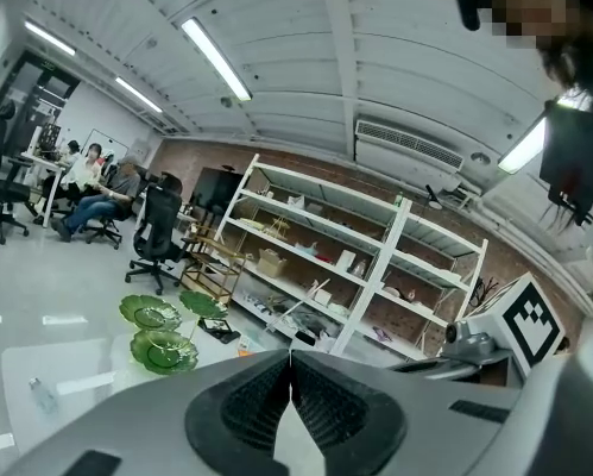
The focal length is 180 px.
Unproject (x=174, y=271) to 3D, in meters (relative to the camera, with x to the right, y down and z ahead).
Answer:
(-1.669, 0.429, 2.115)

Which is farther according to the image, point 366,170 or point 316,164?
point 316,164

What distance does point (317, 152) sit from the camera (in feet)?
8.915

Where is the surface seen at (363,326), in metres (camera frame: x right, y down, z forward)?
(0.680, 0.876, 1.616)

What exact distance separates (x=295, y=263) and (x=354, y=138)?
1921 mm

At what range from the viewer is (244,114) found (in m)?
2.886

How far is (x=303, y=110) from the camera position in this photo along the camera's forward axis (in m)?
2.391

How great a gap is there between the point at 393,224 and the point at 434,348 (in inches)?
70.37

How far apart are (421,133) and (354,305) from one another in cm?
225.2

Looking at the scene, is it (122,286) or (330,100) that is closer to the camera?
(122,286)

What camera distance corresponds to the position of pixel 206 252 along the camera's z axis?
7.201 ft

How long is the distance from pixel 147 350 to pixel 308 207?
194.4 cm

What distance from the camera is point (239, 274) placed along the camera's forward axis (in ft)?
6.446

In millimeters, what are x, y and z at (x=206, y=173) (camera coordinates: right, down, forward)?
(-1533, -1148, 2843)

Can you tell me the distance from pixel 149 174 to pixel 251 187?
1.634 m

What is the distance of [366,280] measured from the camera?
211.5cm

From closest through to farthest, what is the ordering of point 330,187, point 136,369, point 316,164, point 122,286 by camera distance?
point 136,369, point 122,286, point 330,187, point 316,164

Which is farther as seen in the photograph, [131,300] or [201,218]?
[201,218]

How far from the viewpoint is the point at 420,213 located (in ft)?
7.312

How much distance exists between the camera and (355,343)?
2046mm

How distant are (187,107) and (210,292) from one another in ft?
13.285

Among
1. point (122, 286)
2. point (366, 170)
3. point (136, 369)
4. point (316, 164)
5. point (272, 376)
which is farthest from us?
point (316, 164)

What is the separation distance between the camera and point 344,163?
102.96 inches
